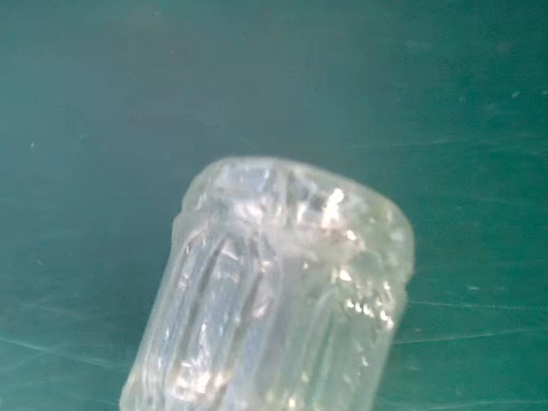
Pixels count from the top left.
1. Estimate, in the real 3D scene, the distance from the spot at (15, 90) to the spot at (199, 127). [inches] Return JSON.
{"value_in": 2.6}
2. Estimate how far from the lens the spot at (421, 104) is. [inches] Return JSON.
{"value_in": 6.9}
3. how far away is the spot at (357, 54) from the spot at (128, 33)
[inches] Return JSON.
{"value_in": 3.1}
4. Give the depth of the spot at (128, 33) relative to the camera. [inches] Return JSON.
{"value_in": 6.5}
5. Judging from the image, how far is the spot at (400, 138) from the spot at (421, 104)? [inches] Return JSON.
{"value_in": 0.5}
6. From the viewpoint of this shot, is the spot at (44, 209) under 10 inches away? Return JSON.
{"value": true}
7. Estimate the camera's range to the spot at (400, 138). [inches] Return JSON.
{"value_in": 6.8}
